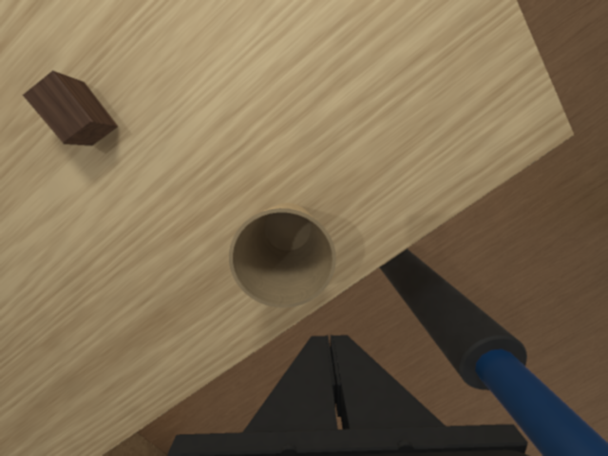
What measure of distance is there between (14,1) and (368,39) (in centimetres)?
32.9

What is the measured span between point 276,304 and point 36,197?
300 millimetres

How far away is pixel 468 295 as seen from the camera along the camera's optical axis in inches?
45.46

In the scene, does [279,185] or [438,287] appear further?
[438,287]

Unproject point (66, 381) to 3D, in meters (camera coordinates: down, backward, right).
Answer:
(0.214, -0.341, -0.330)

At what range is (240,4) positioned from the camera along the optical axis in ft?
0.749

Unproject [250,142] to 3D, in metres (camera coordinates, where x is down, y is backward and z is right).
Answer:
(-0.092, -0.261, -0.057)

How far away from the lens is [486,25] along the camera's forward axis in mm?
237

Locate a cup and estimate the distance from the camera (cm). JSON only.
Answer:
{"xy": [282, 256], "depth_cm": 27.6}

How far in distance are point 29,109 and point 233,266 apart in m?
0.274

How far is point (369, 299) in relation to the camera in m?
1.149

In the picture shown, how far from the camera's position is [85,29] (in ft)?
0.759

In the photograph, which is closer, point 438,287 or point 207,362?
point 207,362

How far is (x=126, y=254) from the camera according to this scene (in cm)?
29.2

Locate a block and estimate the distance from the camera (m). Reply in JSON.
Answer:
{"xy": [70, 109], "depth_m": 0.218}

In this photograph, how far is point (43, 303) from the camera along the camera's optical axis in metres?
0.308

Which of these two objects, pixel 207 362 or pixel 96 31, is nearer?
pixel 96 31

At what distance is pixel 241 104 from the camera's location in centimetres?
25.1

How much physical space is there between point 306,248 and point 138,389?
0.322m
